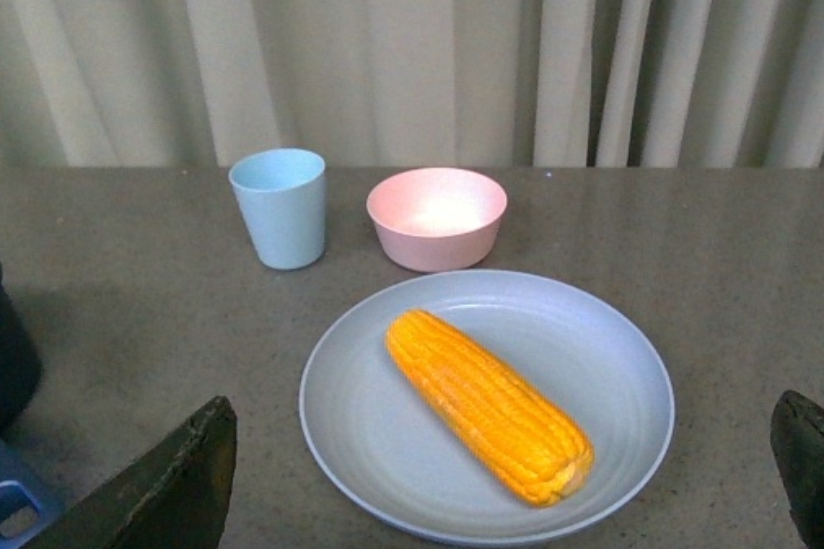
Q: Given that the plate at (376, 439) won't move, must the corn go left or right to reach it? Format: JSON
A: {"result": "left"}
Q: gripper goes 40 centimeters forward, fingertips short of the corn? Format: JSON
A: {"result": false}
